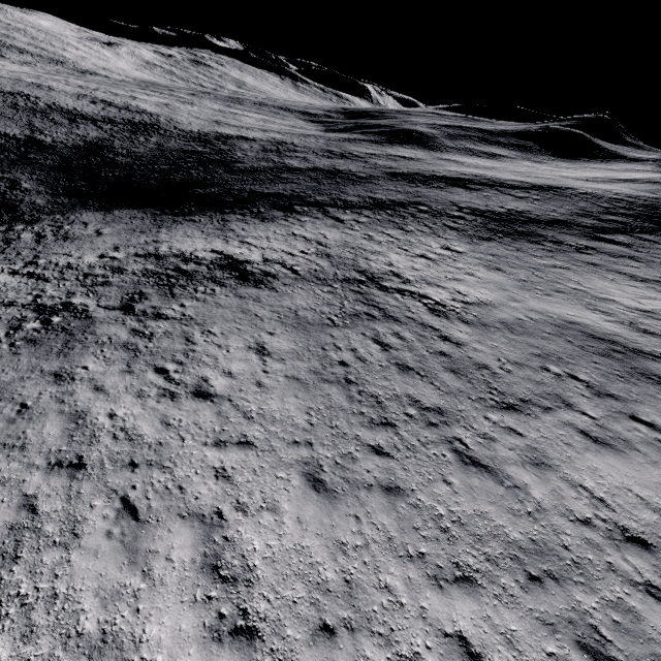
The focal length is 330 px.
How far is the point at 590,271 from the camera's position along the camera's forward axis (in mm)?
22484

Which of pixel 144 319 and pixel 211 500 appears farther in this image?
pixel 144 319

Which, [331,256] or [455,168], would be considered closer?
[331,256]

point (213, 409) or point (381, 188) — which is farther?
point (381, 188)

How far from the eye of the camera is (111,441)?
9055mm

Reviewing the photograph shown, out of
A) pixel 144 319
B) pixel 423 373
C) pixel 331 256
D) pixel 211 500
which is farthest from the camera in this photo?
pixel 331 256

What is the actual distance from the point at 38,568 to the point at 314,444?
6.02 metres

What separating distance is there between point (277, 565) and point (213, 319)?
11215 mm

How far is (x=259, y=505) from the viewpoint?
7.56 metres

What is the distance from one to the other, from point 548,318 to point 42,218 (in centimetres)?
4584

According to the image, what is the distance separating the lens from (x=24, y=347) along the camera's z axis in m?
13.3

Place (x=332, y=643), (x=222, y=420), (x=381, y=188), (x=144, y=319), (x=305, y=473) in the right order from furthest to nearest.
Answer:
(x=381, y=188) > (x=144, y=319) > (x=222, y=420) > (x=305, y=473) > (x=332, y=643)

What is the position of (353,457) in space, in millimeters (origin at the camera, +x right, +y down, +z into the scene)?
(621, 3380, 8828)

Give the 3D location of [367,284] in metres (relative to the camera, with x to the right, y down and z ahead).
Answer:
(2.12, -2.66, 19.12)

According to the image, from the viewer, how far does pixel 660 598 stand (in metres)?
6.29

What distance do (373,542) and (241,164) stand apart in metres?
54.7

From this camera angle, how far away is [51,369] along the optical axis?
12.0 m

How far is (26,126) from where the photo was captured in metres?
57.1

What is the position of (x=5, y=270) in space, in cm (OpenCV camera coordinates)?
(-2224, -414, 2262)

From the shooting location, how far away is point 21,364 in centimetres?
1227

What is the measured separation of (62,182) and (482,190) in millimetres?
53305

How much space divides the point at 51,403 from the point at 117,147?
61186 mm

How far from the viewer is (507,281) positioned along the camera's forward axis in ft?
66.5
